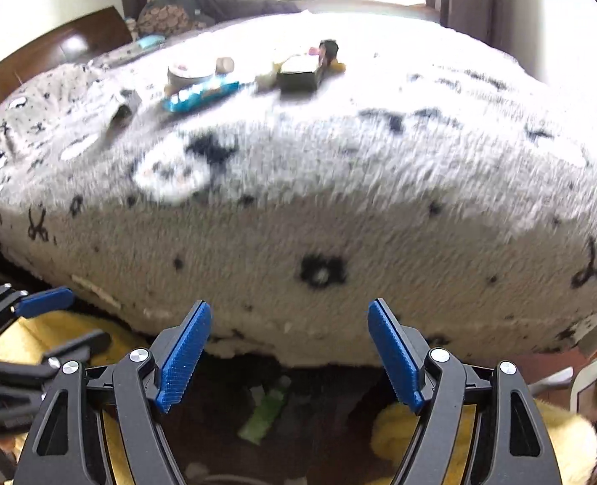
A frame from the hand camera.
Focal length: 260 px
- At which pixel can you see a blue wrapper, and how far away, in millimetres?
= <199, 94>, 230 mm
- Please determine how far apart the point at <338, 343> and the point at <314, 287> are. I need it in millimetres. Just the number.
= 78
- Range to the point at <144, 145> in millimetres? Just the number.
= 201
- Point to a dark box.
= <298, 78>
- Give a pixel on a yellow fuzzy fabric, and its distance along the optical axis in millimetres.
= <393, 433>, 280 mm
